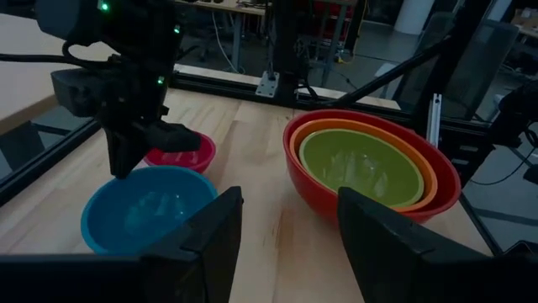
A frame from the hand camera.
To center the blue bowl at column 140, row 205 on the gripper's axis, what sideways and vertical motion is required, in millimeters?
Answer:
Move the gripper 185 millimeters left and 133 millimeters down.
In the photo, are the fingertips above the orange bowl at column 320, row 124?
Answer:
No.
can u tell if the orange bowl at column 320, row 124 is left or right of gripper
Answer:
Confirmed: right.
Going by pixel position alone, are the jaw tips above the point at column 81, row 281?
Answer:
Yes.
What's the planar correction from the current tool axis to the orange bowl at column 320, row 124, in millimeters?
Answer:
Shift 77 millimeters right and 62 millimeters down.
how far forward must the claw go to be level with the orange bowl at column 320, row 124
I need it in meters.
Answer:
0.379 meters or so.
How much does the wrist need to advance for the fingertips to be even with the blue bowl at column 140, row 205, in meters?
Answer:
Around 0.220 meters to go.
